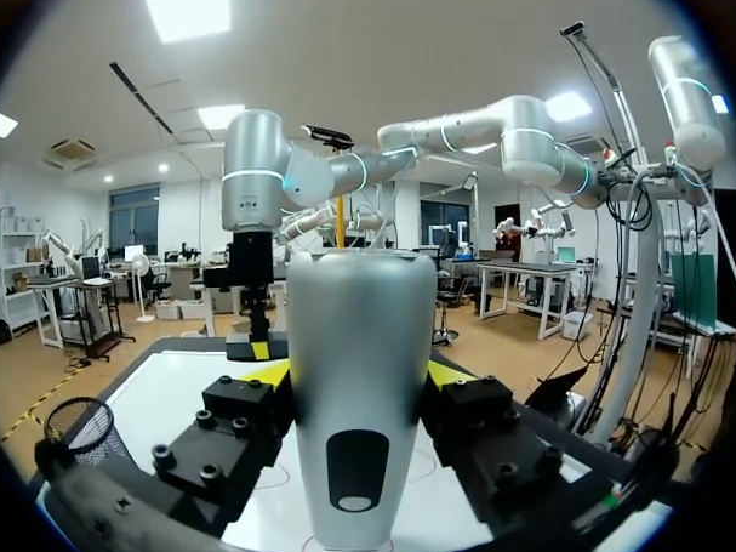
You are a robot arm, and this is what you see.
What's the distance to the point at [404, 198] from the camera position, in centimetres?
537.4 cm
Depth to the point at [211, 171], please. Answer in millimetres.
3971 mm
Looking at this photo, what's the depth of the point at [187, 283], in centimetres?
323.3 cm
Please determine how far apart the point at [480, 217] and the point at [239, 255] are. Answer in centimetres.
641.5 cm
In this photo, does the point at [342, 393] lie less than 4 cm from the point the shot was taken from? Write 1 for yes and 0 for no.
0
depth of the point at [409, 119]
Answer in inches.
113.5 in
